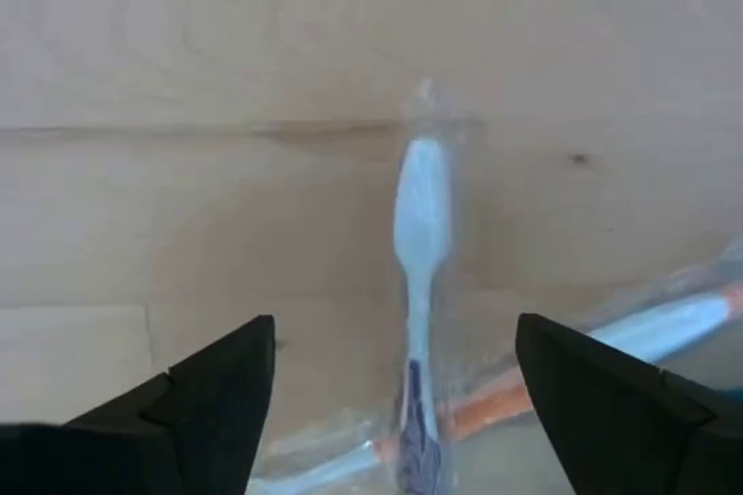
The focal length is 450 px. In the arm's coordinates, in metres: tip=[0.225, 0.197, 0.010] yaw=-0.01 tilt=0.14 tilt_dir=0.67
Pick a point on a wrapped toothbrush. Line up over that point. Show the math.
Wrapped toothbrush: pixel (418, 261)
Spot straight below the gripper: (384, 308)
Gap right in the image ≈ 0.009 m
Gap up in the image ≈ 0.013 m
Image right, in the arm's axes = (cos(yaw), sin(yaw)) = (cos(-0.01), sin(-0.01)) = (1.000, -0.010)
Image up, in the arm's axes = (-sin(yaw), cos(yaw)) = (0.010, 1.000)
Move = gap right × image right + gap up × image up = 0.009 × (1.000, -0.010) + 0.013 × (0.010, 1.000) = (0.009, 0.013) m
Target = tip + move = (0.225, 0.197) + (0.009, 0.013) = (0.234, 0.210) m
Length of the move = √(0.009² + 0.013²) = 0.016 m
Lined up before the move (within 0.02 m)? 0.016 < 0.02, so yes
